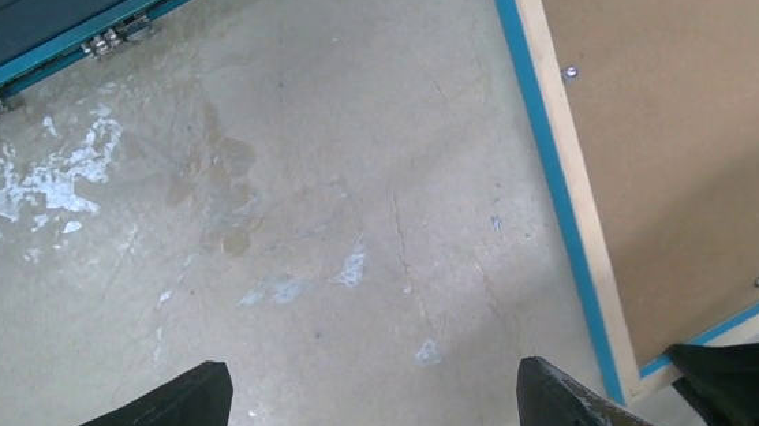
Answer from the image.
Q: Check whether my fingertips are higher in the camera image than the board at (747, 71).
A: No.
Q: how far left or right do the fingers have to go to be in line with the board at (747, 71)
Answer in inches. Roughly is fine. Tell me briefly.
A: Approximately 9 inches right.
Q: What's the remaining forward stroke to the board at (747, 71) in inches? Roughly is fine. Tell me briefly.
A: Roughly 10 inches.
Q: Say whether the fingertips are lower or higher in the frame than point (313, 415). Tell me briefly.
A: In the frame, the fingertips appear higher than point (313, 415).
